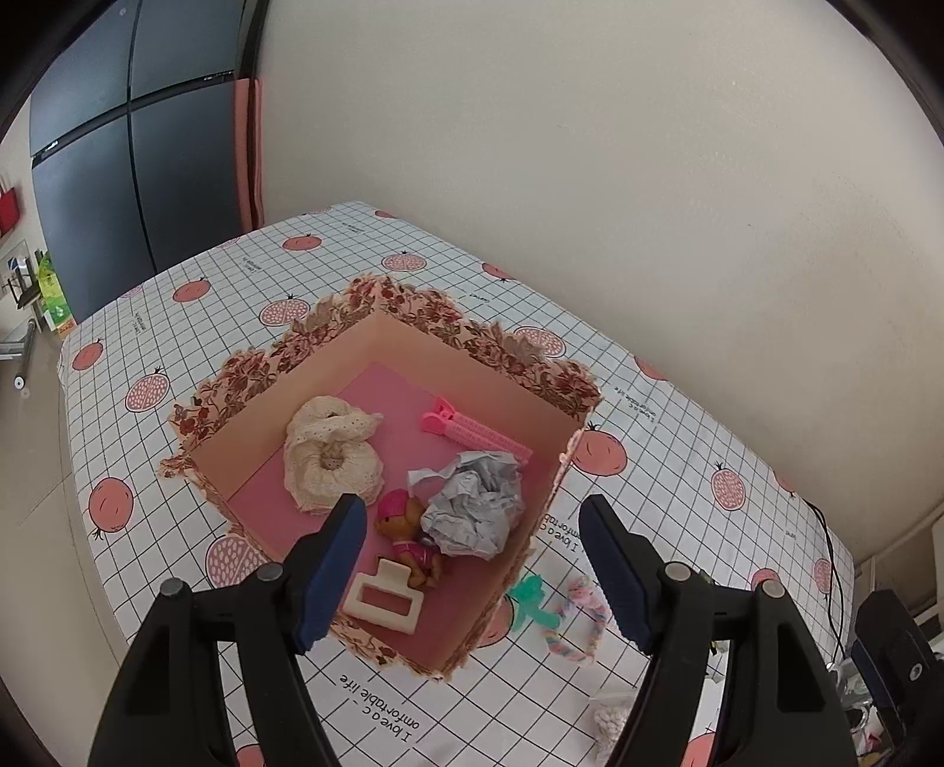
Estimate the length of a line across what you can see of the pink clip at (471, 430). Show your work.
Physical size ≈ 10.3 cm
Opposite edges: (427, 412), (531, 455)
Apparent size = √((531 - 427)² + (455 - 412)²) = 113 px
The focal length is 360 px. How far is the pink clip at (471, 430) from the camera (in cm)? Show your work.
Depth = focal length · physical size / apparent size = 360 · 10.3 / 113 = 32.8 cm
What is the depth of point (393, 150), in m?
0.656
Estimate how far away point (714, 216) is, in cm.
36.3
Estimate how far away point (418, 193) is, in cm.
68.1
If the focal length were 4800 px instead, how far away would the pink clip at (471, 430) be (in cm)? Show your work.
Depth = focal length · physical size / apparent size = 4800 · 10.3 / 113 = 437.5 cm
